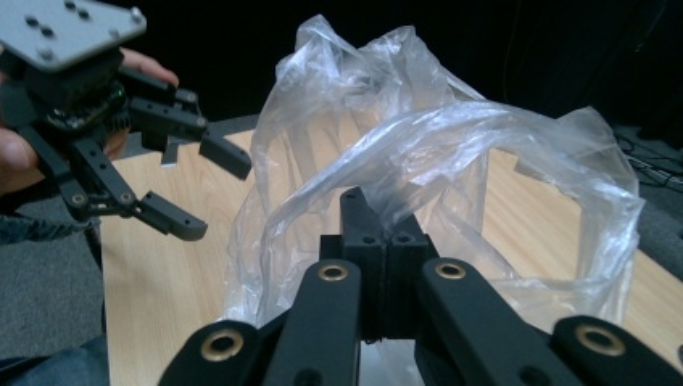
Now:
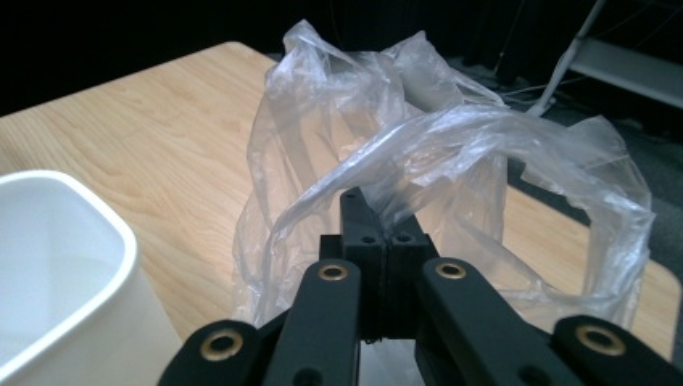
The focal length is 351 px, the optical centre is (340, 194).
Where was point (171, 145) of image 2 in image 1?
hidden
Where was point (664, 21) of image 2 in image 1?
out of view
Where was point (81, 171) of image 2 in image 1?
hidden
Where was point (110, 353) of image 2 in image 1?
out of view
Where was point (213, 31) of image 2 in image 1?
hidden
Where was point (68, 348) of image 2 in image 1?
out of view
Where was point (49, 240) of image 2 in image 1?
hidden
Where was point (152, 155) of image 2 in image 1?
hidden
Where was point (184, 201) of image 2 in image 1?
hidden
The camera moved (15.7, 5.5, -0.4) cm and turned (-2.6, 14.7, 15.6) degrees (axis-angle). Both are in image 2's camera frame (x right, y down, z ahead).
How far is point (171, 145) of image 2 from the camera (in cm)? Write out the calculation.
Match in image 1: hidden, so can't triangulate
Depth by eye ≈ 47.8 cm
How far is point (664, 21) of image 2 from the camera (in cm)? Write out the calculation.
Match in image 1: out of view, so can't triangulate
Depth by eye ≈ 143.0 cm
